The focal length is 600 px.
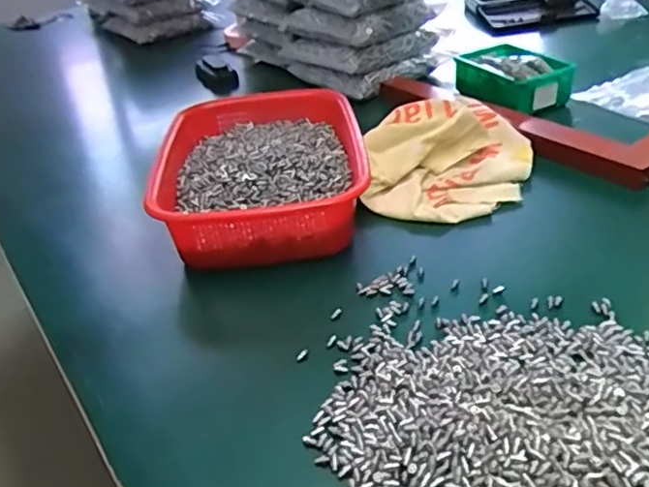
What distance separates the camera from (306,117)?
0.723 m

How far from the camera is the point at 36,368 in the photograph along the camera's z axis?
1803 millimetres

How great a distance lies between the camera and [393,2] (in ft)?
2.781

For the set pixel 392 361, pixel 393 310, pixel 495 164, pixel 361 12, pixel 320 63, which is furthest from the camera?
pixel 320 63

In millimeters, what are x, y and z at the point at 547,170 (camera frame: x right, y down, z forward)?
(243, -79, 649)

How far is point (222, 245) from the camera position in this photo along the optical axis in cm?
53.2

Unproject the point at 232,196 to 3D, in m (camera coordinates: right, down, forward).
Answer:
(-0.087, -0.045, 0.566)

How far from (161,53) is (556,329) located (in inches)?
41.97

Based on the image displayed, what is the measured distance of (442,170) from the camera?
2.168ft

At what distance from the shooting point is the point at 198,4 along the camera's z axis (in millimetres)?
1251

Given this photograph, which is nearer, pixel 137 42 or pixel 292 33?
pixel 292 33

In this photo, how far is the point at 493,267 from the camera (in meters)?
0.518

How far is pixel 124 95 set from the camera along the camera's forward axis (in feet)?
4.452

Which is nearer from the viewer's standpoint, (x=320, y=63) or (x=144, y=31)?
(x=320, y=63)

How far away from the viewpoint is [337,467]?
14.57 inches

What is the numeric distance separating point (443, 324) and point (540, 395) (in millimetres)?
96

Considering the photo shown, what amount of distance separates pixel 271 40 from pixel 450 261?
65.9 cm

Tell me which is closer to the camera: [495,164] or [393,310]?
[393,310]

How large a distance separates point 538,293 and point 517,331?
55 millimetres

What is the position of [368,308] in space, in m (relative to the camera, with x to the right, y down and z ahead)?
(0.037, 0.054, 0.499)

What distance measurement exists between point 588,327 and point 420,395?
14.5 cm

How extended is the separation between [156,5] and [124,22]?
0.420 ft

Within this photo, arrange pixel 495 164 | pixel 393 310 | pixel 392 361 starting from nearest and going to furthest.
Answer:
pixel 392 361 < pixel 393 310 < pixel 495 164
